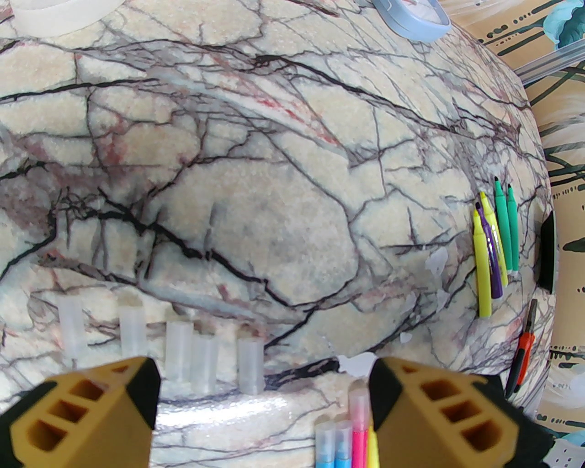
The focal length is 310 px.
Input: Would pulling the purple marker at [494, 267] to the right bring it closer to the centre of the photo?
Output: No.
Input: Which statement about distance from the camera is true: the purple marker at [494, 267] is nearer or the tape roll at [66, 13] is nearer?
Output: The tape roll is nearer.
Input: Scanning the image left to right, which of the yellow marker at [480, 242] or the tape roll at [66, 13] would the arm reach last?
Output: The yellow marker.
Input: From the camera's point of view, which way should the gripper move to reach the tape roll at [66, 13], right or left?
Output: Left.
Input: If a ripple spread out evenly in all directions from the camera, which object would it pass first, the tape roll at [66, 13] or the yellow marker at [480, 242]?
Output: The tape roll.
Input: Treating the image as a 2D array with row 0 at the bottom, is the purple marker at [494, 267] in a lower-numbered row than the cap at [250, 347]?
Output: No.
